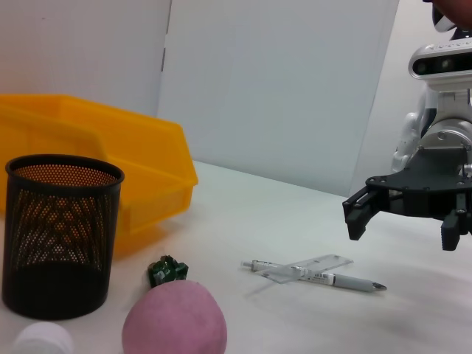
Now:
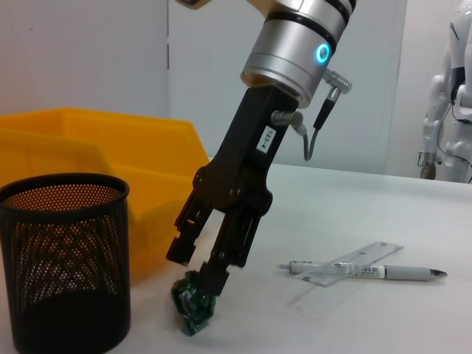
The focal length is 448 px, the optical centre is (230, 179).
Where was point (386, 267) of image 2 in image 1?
[335, 275]
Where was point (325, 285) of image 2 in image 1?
[281, 282]
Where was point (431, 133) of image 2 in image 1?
[399, 166]
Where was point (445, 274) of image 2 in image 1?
[385, 288]
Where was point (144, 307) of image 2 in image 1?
[119, 283]
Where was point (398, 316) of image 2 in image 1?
[339, 316]
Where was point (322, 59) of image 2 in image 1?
moved
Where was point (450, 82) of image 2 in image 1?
[422, 120]
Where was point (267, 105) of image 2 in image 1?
moved
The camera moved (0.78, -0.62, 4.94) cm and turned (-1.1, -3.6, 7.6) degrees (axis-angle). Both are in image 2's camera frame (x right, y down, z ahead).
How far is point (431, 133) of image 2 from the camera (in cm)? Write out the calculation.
Match in image 1: (399, 166)
Lens distortion: small
Corrected for the turn = (399, 166) rotated by (1.1, 3.6, -7.6) degrees = (428, 132)
Shift in x = 428 - 431 = -3 px, too small to triangulate
Estimated depth: about 226.3 cm
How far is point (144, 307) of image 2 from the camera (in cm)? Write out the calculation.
Match in image 1: (119, 283)
Lens distortion: small
Corrected for the turn = (119, 283) rotated by (1.1, 3.6, -7.6) degrees = (163, 284)
Shift in y = 284 - 307 = -23 px
Pixels from centre = 284 - 179 = 105 px
Depth = (focal length * move down - pixels from centre * move ahead) / shift = (448 * (-0.62) - 105 * 4.94) / (-23) = (-277.76 - 518.7) / (-23) = -796.46 / (-23) = 34.6 cm
